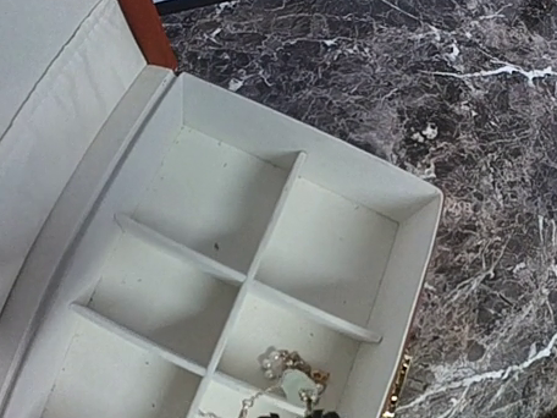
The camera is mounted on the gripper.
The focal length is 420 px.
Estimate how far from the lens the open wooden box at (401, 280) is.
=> Roughly 0.233 m from the viewpoint.
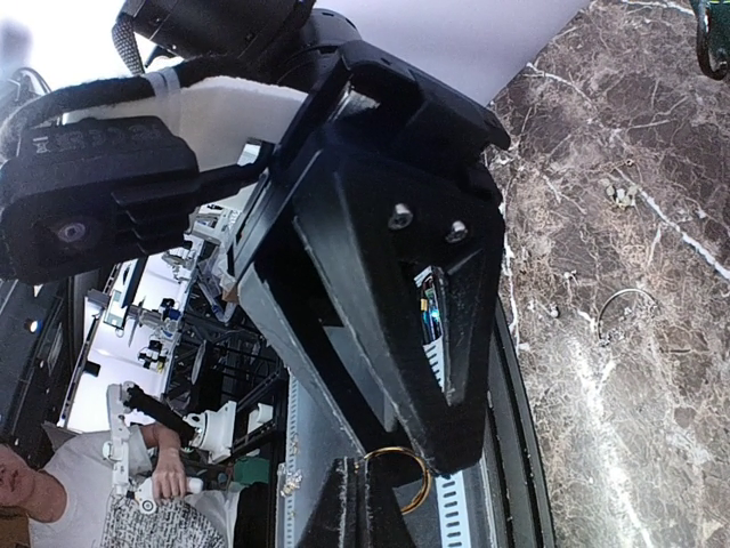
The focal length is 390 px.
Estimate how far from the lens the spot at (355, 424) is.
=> Roughly 0.095 m from the viewpoint.
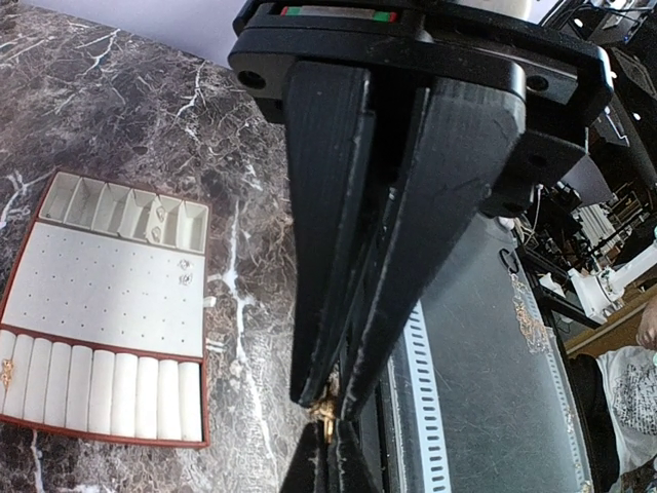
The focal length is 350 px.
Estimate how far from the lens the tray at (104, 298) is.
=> Roughly 0.215 m from the viewpoint.
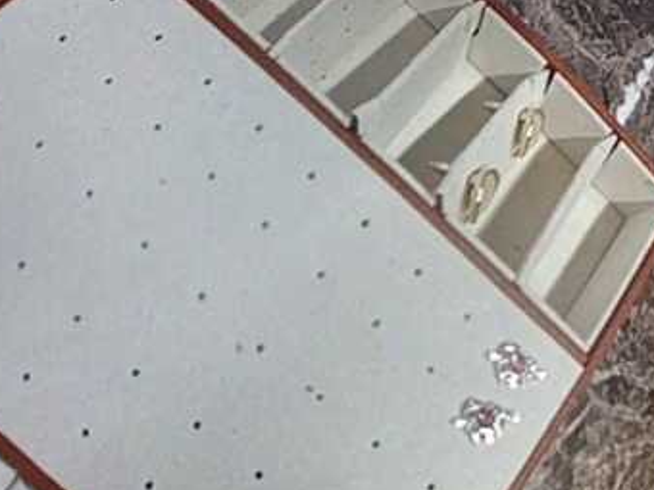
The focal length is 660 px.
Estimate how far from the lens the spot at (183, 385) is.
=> Roughly 0.116 m from the viewpoint.
